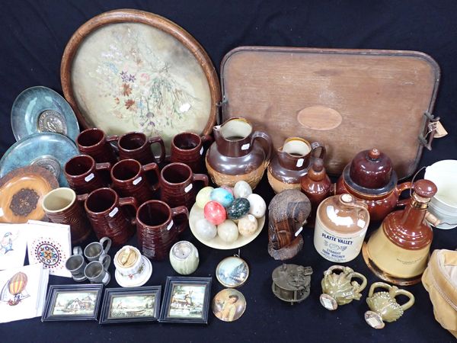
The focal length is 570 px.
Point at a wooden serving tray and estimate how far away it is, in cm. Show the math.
Location: (337, 98)
Opposite edges: (221, 80), (431, 115)
Span in pixels = √((431 − 221)² + (115 − 80)²) = 213 px
True span ≈ 52.1 cm
Distance from the camera = focal length × true span / span in pixels = 570 × 52.1 / 213 = 139.4 cm
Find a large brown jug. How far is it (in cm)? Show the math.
Location: (238, 153)
Opposite edges: (221, 185), (252, 126)
Span in pixels = √((252 − 221)² + (185 − 126)²) = 67 px
True span ≈ 16.9 cm
Distance from the camera = focal length × true span / span in pixels = 570 × 16.9 / 67 = 143.8 cm
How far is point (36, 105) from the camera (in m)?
1.595
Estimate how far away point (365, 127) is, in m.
1.413
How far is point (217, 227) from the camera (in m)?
1.360
